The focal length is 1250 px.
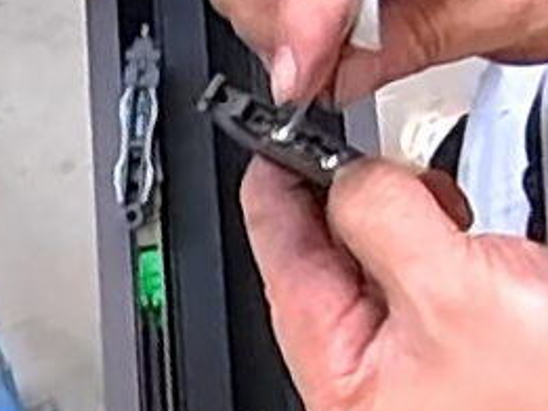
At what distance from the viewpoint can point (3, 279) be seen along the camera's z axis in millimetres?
1492

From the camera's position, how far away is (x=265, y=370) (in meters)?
0.614

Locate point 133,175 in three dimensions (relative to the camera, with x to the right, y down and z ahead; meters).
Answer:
(-0.065, -0.014, 0.584)

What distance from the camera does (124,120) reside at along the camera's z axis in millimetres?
589

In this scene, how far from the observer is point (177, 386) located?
0.604 metres

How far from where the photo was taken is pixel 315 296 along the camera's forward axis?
0.333 meters

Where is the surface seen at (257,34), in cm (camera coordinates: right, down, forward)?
(-0.4, -4.3, 31.3)

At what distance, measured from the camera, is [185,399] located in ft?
1.982

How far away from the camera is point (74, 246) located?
1.521 metres

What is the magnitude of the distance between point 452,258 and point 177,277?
31.0cm

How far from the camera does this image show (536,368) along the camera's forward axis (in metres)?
0.301

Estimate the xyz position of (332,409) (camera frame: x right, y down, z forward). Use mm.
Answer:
(15, 52, 325)

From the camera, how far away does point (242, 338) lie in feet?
2.011
